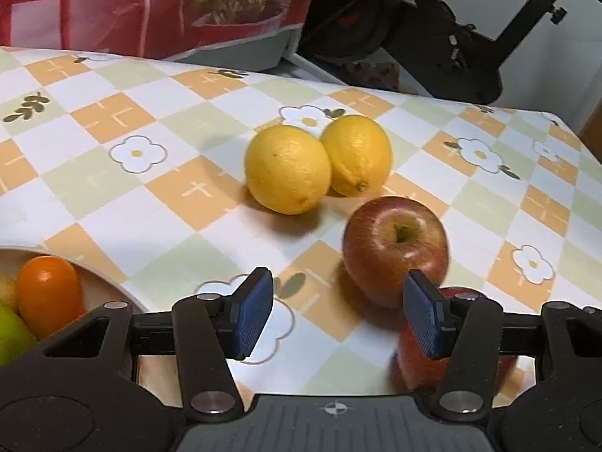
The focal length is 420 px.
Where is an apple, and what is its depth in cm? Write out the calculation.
Pixel: (393, 236)
Edge pixels: (349, 275), (440, 221)
Span in the image = sqrt((440 - 349)**2 + (275 - 221)**2) = 106 px
Actual span ~ 6.0 cm
Distance from the camera = focal length * actual span / span in the image = 420 * 6.0 / 106 = 23.8 cm
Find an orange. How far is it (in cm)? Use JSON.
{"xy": [49, 289], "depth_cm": 15.3}
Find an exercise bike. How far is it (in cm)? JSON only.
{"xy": [359, 12], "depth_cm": 129.9}
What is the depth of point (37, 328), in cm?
14.7
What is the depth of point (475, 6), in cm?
133.6
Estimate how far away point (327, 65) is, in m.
1.45
